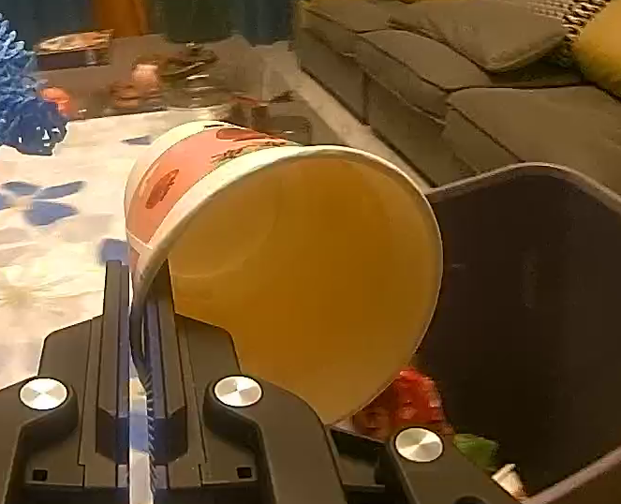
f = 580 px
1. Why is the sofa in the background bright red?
The sofa isn't bright red; it is a dull grey-brown.
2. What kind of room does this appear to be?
A living room
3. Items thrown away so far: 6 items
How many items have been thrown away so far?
6 items
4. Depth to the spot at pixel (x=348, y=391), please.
14.7cm
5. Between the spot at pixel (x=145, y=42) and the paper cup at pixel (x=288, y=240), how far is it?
186.3cm
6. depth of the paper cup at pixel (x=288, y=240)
15.8cm
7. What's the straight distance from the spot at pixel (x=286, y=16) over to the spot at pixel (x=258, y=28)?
19.1cm
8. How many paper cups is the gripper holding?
One
